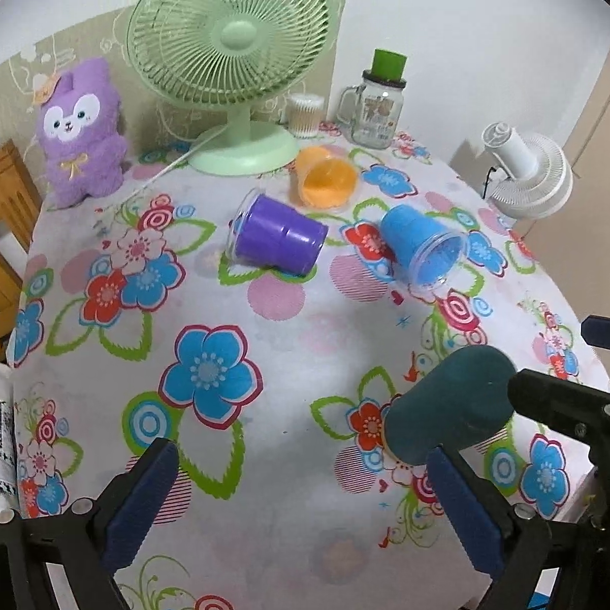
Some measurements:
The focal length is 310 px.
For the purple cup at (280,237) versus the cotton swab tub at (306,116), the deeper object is the cotton swab tub.
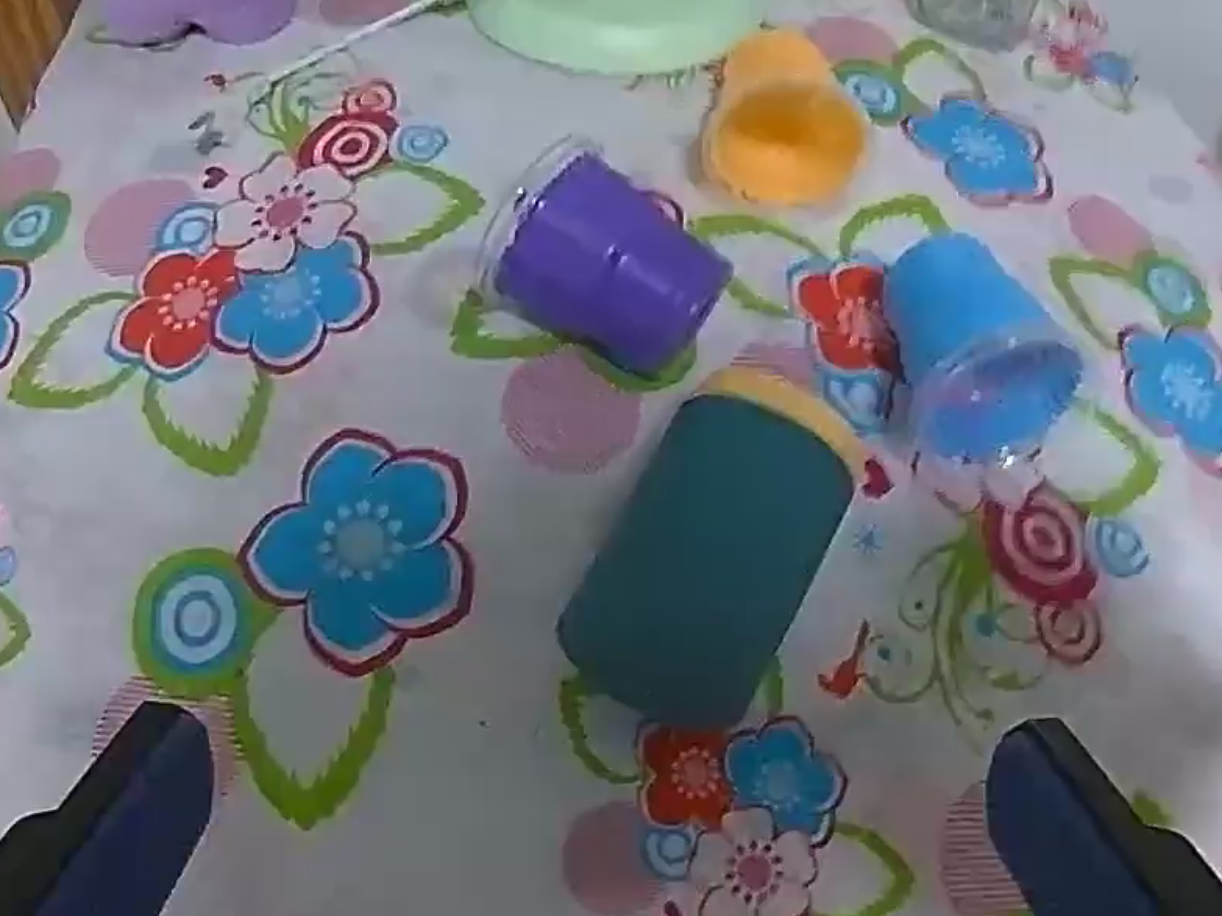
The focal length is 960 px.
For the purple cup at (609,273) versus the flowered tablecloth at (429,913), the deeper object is the purple cup.
